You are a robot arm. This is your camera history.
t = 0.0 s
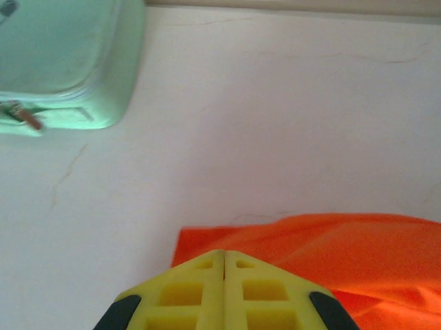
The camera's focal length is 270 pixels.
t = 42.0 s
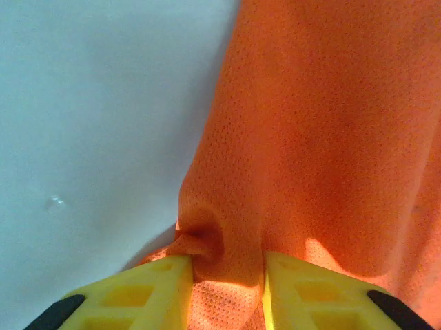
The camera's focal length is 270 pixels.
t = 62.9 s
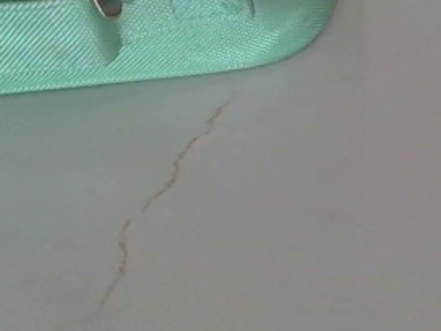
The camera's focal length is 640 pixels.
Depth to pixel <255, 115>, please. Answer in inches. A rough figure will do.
10

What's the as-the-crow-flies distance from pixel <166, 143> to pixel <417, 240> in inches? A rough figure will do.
4

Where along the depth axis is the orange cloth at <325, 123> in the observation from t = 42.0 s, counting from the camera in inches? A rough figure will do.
4

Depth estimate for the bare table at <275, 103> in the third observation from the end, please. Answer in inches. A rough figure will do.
14

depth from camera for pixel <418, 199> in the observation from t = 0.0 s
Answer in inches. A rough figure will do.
12

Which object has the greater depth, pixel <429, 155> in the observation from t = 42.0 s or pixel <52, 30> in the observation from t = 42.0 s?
pixel <429, 155> in the observation from t = 42.0 s

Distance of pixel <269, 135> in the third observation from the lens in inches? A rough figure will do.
10

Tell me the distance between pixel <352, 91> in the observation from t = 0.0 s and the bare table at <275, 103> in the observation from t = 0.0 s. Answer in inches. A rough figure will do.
4

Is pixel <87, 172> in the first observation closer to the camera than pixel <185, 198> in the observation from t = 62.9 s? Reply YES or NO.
NO.

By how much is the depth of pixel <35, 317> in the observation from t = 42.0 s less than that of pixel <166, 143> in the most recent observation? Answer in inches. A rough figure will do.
7

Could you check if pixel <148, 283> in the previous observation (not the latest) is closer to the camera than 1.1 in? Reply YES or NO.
NO.

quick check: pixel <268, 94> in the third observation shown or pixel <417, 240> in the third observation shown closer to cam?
pixel <417, 240> in the third observation shown

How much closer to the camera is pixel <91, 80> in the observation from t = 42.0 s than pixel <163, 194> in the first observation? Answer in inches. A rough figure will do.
10

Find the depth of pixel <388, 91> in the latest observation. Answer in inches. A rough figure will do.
9

